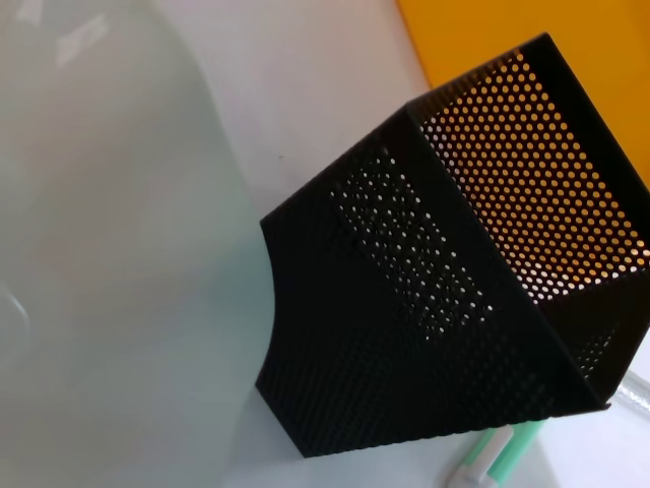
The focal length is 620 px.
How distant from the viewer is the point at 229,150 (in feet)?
0.756

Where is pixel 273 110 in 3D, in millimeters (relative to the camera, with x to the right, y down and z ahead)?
(-18, -55, 252)

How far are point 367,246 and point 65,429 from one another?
96 millimetres

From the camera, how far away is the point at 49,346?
17.2 centimetres

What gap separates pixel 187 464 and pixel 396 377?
0.231 feet

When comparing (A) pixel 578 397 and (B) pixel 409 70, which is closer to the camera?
(A) pixel 578 397

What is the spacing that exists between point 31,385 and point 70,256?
38mm

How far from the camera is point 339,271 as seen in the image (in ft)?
0.498

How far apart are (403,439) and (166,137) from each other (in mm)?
128

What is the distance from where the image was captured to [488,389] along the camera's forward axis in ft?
0.451

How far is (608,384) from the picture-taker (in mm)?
127

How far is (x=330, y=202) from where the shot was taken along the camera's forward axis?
0.144 m

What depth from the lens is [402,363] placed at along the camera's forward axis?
151mm

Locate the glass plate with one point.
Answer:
(103,204)

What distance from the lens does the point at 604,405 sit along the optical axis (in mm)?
122

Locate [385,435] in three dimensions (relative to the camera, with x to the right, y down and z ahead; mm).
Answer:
(18, 51, 168)

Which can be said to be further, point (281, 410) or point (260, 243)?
point (281, 410)

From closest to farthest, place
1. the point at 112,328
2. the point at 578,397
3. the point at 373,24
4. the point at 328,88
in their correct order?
the point at 578,397
the point at 112,328
the point at 328,88
the point at 373,24

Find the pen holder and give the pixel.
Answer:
[457,296]
